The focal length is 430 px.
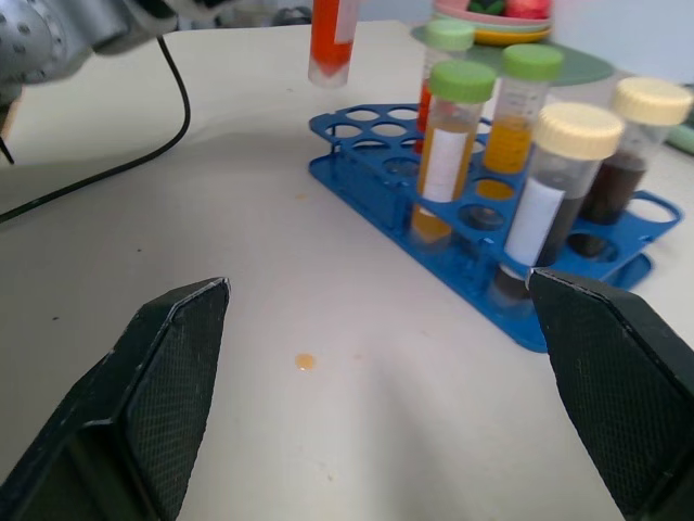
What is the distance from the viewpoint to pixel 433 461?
0.185 metres

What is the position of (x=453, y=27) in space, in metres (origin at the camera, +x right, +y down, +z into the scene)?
(0.077, -0.158, 0.289)

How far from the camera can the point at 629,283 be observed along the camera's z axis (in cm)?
26.9

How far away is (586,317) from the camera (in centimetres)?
7.8

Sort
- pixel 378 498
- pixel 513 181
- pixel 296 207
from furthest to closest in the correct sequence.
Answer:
1. pixel 296 207
2. pixel 513 181
3. pixel 378 498

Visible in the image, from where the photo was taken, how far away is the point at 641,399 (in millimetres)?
64

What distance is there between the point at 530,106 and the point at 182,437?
27.0 cm

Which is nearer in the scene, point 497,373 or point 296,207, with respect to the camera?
point 497,373

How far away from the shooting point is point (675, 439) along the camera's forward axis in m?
0.058

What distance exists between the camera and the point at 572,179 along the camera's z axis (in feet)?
0.599

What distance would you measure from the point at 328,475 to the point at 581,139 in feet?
0.566

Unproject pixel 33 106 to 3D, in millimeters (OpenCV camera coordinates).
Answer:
(-332, -166, 458)

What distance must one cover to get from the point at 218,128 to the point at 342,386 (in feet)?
1.006

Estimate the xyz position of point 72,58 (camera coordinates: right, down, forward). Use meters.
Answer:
(-0.175, -0.132, 0.277)

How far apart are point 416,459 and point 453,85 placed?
0.178 metres

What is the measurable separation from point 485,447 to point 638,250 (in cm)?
14.0

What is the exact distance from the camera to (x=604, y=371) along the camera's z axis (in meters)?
0.072

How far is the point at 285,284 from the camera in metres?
0.267

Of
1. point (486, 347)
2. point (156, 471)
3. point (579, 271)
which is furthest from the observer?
point (486, 347)

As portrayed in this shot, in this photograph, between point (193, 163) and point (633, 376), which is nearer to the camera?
point (633, 376)

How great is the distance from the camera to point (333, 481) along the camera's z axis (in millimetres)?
179

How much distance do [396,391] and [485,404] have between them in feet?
0.143

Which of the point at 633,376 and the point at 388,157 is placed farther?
the point at 388,157
